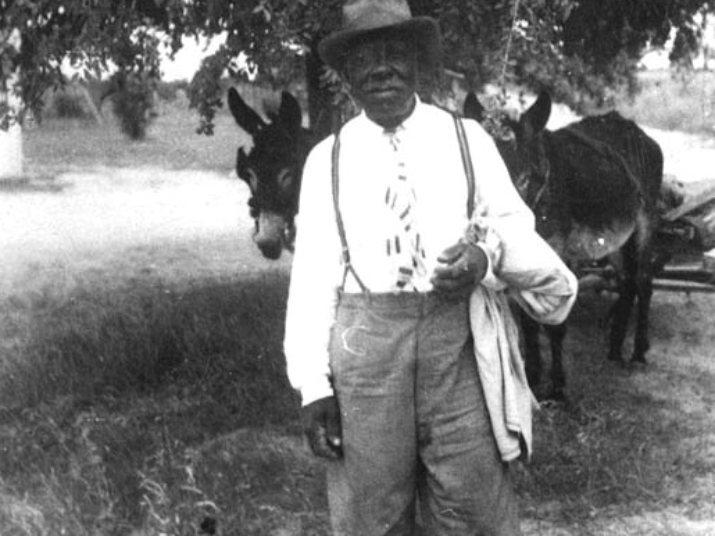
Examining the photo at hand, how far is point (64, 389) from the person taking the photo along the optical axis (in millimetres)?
6002

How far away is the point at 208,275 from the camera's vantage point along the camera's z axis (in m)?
9.56

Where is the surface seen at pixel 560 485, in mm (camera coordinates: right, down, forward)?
(950, 1019, 4629)

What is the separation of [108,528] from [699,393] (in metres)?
3.78

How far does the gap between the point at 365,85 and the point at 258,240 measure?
2455 millimetres

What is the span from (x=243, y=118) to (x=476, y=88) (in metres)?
2.85

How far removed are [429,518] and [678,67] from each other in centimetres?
602

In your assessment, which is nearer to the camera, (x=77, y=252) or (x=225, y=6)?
(x=225, y=6)

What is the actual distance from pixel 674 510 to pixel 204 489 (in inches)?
83.8

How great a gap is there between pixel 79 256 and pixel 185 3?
6.95 metres

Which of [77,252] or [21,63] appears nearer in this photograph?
[21,63]

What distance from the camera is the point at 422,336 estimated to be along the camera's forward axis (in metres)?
2.75

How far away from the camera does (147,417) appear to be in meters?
5.56

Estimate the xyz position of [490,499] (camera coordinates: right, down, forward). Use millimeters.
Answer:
(378, 656, 2809)

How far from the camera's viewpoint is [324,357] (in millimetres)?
2822

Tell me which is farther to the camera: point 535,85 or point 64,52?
point 535,85

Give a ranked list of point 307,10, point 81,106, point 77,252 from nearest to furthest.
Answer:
point 307,10 → point 77,252 → point 81,106

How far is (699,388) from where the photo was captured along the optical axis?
20.7 ft

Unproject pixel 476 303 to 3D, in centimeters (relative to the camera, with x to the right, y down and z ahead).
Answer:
(34, 10, 279)

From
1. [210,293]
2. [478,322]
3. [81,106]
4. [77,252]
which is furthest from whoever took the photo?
[81,106]

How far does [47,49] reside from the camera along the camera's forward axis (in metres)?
4.48

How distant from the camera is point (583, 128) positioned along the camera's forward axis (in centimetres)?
689

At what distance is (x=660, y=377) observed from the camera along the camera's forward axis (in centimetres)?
659
